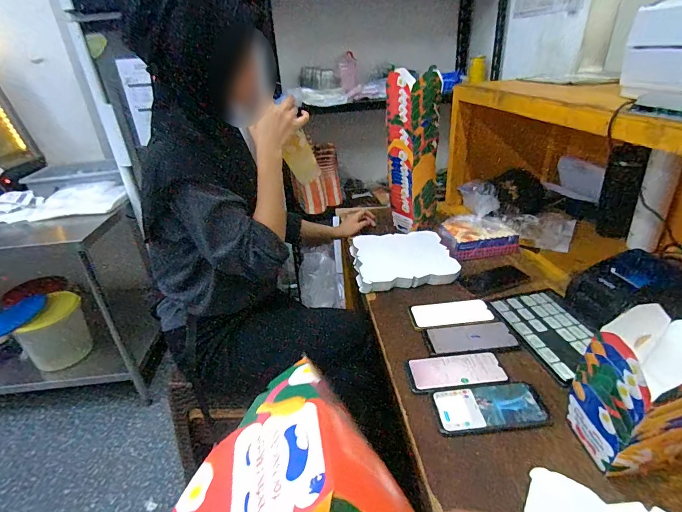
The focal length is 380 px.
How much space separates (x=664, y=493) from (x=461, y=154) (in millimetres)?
985

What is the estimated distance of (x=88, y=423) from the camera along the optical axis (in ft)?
5.00

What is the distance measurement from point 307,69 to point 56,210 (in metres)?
1.20

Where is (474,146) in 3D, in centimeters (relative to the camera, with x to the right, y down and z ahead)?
(43.0, -35.3, 121.8)

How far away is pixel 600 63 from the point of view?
3.882ft

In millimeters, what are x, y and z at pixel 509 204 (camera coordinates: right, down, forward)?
(512, -156, 1145)

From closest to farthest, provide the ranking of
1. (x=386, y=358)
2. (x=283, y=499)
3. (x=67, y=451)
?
(x=283, y=499) < (x=386, y=358) < (x=67, y=451)

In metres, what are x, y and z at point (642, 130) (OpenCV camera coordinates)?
(0.435, -0.181, 0.543)

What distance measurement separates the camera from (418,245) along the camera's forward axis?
1.04 m

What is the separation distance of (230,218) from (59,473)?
53.50 inches

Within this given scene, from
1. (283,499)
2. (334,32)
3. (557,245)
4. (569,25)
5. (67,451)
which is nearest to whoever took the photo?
(283,499)

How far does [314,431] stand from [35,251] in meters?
1.80

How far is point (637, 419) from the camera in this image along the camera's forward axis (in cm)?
42.1

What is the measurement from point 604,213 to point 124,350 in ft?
5.82

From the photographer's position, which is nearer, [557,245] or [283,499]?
[283,499]

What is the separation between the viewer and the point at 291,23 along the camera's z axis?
1580mm

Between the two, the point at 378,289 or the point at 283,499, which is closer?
the point at 283,499

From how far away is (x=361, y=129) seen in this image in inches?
73.86

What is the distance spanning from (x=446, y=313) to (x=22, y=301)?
68.44 inches

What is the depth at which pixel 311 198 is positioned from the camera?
1.75 metres

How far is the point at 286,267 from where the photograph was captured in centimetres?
202.0

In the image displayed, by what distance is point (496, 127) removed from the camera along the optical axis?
1202 millimetres

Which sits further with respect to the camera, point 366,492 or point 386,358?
point 386,358
